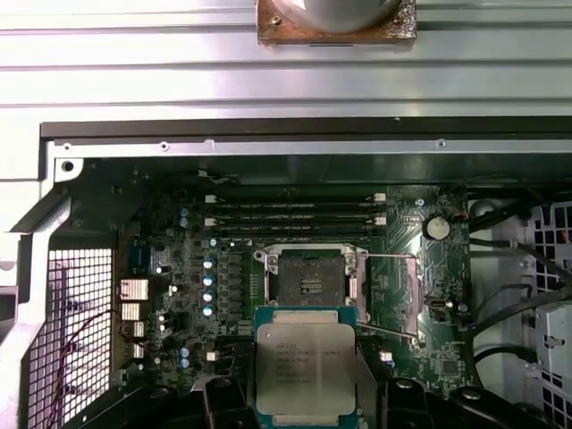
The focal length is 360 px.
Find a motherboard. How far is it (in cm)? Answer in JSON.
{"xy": [213, 254], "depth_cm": 32.2}
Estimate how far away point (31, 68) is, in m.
0.35
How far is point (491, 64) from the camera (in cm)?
34.3
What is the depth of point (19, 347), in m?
0.18
